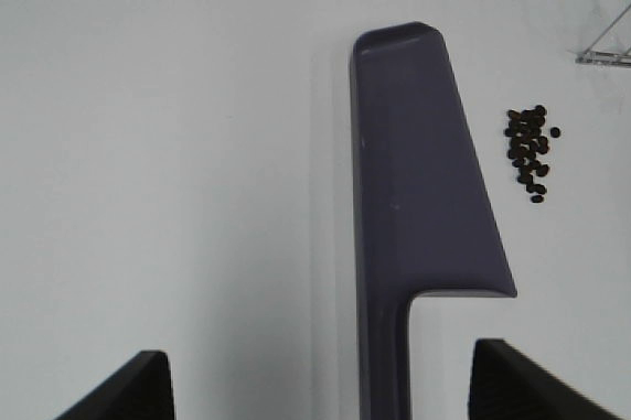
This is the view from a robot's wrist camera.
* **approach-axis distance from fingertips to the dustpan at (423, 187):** 28.4 centimetres.
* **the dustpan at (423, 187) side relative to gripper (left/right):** Right.
